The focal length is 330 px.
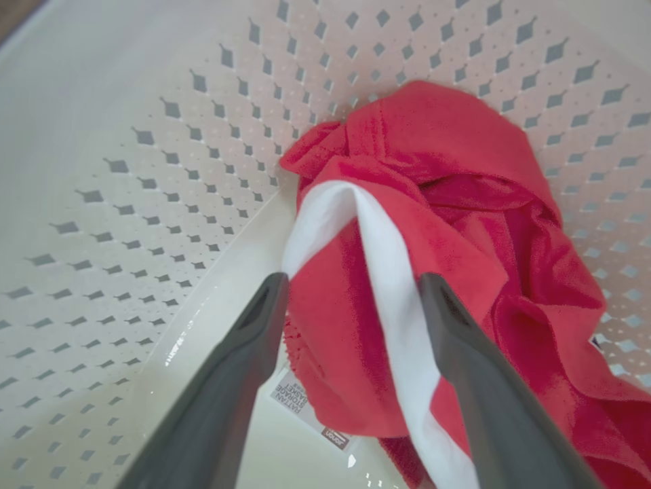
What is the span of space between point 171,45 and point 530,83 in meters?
0.137

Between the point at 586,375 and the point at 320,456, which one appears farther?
the point at 320,456

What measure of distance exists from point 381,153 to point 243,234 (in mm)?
117

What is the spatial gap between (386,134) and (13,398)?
211 mm

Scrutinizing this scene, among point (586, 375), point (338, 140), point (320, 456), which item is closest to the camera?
point (586, 375)

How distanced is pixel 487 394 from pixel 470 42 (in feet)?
0.441

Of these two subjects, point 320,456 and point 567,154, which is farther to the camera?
point 320,456

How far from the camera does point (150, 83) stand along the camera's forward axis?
0.412ft

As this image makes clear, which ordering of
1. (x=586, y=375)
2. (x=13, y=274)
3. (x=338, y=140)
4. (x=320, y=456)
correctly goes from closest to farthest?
(x=586, y=375) → (x=13, y=274) → (x=338, y=140) → (x=320, y=456)

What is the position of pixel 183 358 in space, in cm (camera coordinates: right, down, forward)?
(-10.0, 8.1, 23.9)

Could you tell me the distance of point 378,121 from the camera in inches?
6.31

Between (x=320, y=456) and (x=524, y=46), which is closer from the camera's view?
(x=524, y=46)

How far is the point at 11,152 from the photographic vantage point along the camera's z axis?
10.4cm

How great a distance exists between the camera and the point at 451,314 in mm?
85

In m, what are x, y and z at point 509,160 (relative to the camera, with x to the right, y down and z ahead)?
(0.082, -0.038, 0.139)

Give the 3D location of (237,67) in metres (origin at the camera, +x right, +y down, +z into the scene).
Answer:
(-0.037, -0.076, 0.147)

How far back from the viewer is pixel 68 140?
0.116 m

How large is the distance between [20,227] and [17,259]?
0.047ft

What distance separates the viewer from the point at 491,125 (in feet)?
0.470

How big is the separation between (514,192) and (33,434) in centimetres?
25.6

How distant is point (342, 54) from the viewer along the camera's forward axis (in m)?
0.162

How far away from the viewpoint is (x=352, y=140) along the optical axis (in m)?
0.166

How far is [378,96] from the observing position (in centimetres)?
18.3
